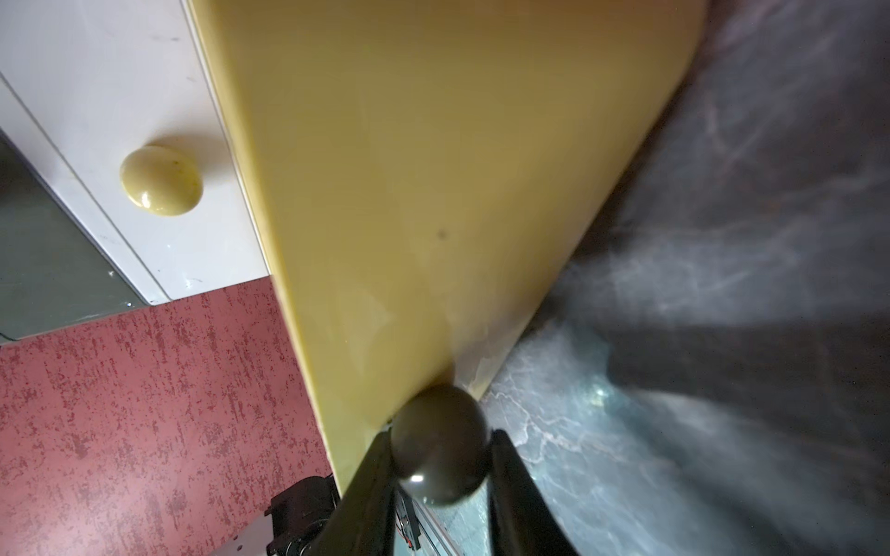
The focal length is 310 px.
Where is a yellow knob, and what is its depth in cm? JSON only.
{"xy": [162, 184], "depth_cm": 13.0}
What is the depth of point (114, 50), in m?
0.113
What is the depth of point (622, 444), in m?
0.088
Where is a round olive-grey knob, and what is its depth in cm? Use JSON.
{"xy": [440, 433], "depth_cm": 8.0}
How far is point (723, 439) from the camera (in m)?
0.065
